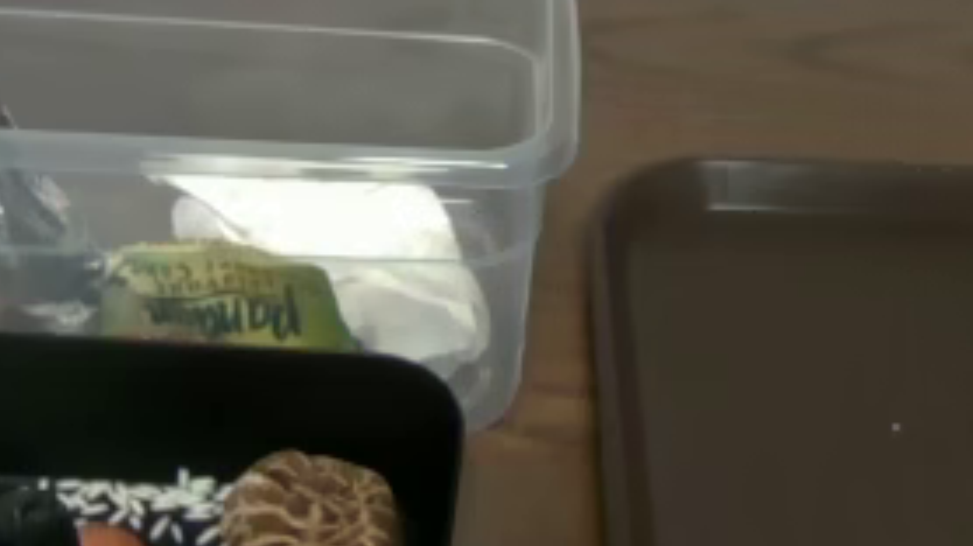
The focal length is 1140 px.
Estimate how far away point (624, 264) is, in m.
0.39
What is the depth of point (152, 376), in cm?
28.3
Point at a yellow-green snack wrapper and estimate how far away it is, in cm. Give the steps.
Position in the image: (222, 295)
Edges: (107, 284), (334, 302)
Apparent size = √((334 - 107)² + (302 - 284)²) = 228 px
Actual size ≈ 5.4 cm
Depth = focal length × actual size / apparent size = 1140 × 5.4 / 228 = 27.0 cm
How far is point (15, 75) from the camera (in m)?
0.38
